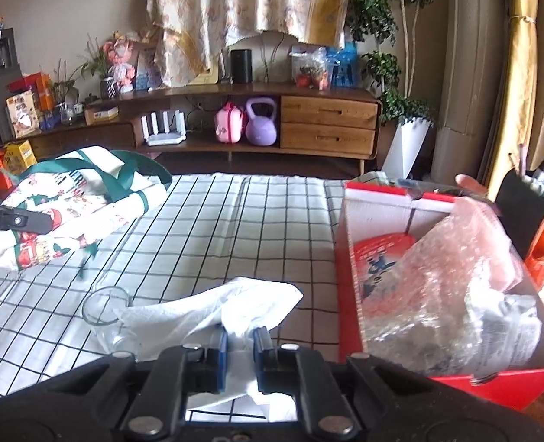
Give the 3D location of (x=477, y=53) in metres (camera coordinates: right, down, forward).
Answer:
(1.057, -0.877, 1.229)

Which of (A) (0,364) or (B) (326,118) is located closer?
(A) (0,364)

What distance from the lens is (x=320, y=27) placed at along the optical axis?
1.56m

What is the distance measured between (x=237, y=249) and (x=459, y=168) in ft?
5.29

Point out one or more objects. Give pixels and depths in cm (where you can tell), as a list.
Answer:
- red cardboard box (353, 273): 27.7 cm
- clear glass cup (106, 308)
- wooden sideboard (327, 122): 163.0 cm
- white plastic bag (215, 313): 13.1 cm
- purple kettlebell (261, 122): 168.7 cm

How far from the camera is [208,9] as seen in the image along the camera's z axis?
1524 millimetres

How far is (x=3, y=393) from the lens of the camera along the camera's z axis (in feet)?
0.78

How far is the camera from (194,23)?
1.57 m

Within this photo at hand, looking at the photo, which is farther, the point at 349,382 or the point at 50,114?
the point at 50,114

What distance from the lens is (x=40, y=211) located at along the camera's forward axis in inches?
8.55

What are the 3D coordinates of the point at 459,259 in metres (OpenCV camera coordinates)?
(0.179, 0.031, 0.268)

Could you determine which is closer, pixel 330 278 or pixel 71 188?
pixel 71 188

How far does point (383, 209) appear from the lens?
427 mm

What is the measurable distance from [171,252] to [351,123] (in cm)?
139.9

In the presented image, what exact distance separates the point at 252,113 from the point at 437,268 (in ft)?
5.20

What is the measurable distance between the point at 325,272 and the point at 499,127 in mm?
1453

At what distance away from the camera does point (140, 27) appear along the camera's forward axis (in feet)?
5.40

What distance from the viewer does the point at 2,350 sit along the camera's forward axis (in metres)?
0.29
